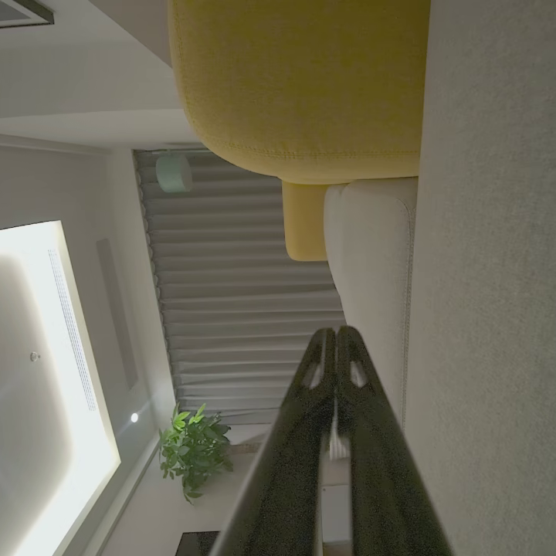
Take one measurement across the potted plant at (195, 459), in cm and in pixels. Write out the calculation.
Real span ≈ 75.6 cm
Opposite edges: (193, 415), (198, 497)
Span in the image = sqrt((198 - 193)^2 + (497 - 415)^2) = 82 px
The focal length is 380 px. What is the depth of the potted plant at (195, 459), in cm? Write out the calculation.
Depth = focal length * real span / span in the image = 380 * 75.6 / 82 = 350.3 cm
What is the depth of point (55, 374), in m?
2.953
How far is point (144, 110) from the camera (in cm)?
170.3
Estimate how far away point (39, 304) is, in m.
2.786
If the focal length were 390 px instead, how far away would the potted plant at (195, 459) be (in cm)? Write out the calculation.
Depth = focal length * real span / span in the image = 390 * 75.6 / 82 = 359.6 cm
